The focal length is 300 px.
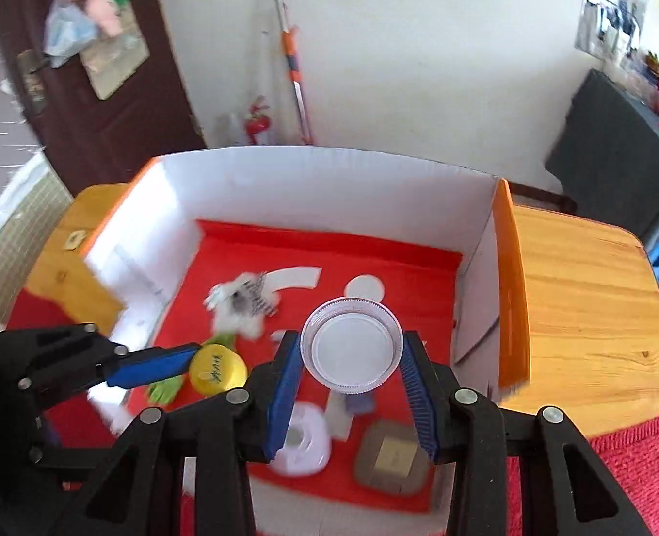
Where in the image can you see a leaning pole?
(291, 60)

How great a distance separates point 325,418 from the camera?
18.8cm

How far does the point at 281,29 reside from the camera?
0.880m

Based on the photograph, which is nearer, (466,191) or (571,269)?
(466,191)

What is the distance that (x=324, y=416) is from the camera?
7.40 inches

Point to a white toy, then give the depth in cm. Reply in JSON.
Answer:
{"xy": [243, 305], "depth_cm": 24.0}

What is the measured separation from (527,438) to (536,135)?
1186mm

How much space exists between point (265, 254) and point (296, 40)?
43.13 inches

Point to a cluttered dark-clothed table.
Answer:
(643, 157)

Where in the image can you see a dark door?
(85, 113)

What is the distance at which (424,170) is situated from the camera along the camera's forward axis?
183mm

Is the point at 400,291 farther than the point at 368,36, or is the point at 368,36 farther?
the point at 368,36

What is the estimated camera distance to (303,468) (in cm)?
16.2

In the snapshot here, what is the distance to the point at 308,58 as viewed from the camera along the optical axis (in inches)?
38.64

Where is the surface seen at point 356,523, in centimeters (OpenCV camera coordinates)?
(1.5, 16.5, 14.1)

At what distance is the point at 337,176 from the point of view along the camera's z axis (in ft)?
0.676

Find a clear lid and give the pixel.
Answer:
(353,344)

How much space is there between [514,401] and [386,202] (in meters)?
0.195

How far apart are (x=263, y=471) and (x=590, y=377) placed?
300 millimetres

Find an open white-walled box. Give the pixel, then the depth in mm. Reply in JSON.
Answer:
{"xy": [332, 172], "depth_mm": 204}

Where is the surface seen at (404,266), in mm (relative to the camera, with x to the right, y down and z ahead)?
(65, -2, 252)

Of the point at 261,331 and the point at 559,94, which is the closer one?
the point at 261,331

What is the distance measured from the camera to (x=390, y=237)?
23.8 centimetres
